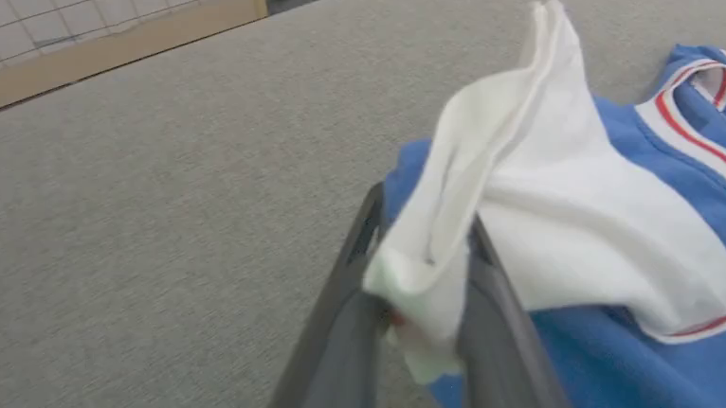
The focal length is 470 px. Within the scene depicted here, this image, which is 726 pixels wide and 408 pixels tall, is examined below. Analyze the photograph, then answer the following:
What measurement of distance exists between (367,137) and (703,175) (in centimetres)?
16.9

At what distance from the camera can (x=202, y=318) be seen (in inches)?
7.48

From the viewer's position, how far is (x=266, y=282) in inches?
7.81

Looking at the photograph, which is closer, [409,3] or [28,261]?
[28,261]

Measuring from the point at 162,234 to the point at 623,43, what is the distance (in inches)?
12.21

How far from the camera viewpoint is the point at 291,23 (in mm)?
314

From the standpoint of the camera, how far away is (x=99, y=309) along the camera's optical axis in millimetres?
192

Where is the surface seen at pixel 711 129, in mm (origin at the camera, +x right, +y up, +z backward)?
(189, 40, -232)

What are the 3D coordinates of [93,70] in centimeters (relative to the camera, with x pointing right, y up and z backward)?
(-43.0, 21.5, -74.8)

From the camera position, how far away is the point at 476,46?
0.292 meters

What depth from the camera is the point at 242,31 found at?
308 millimetres

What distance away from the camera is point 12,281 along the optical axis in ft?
0.651

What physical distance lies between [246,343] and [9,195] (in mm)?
140

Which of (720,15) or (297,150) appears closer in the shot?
(297,150)

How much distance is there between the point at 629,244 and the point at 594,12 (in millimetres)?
274

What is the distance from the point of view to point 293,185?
22.6 cm

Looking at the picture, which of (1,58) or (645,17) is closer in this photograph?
(645,17)

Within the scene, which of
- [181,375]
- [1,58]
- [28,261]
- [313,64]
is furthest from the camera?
[1,58]

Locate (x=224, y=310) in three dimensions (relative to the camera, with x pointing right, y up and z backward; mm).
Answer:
(-55, -41, -192)

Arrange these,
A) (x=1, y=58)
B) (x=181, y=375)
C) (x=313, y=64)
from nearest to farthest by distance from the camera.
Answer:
1. (x=181, y=375)
2. (x=313, y=64)
3. (x=1, y=58)

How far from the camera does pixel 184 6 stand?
75.2 cm

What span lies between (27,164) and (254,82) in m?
0.120

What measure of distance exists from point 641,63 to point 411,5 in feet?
0.537
